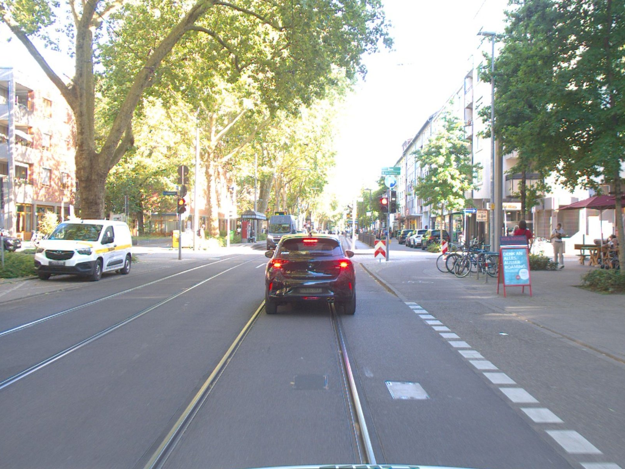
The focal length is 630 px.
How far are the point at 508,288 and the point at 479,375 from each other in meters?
9.96

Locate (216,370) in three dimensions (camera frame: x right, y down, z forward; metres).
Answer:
(-1.06, 1.45, 7.08)

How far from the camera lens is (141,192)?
220 ft

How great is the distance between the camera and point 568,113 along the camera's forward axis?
15.6 meters

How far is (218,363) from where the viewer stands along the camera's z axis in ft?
24.4

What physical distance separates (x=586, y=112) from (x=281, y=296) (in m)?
9.60

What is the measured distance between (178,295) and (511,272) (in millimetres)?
8017

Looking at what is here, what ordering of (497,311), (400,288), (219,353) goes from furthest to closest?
(400,288), (497,311), (219,353)

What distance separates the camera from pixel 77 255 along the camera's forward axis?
1886 cm

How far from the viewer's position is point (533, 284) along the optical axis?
668 inches

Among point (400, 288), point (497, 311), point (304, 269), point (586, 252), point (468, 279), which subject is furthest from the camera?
point (586, 252)

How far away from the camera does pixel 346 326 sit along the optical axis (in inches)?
410

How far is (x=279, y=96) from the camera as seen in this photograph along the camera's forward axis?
29758mm

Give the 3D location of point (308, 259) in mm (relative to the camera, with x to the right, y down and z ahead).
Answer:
(-70, 424, 11086)

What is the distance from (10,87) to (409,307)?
160 ft

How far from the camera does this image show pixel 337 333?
31.2 feet

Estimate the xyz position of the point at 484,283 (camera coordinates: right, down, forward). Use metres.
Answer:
(4.81, 1.31, 17.51)

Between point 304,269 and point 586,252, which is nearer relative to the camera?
point 304,269

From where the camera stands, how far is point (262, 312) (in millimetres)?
12254

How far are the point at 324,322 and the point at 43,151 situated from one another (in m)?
53.0

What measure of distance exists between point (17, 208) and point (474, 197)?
125 ft

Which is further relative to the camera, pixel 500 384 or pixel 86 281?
pixel 86 281

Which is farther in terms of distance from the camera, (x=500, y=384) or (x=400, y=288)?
(x=400, y=288)
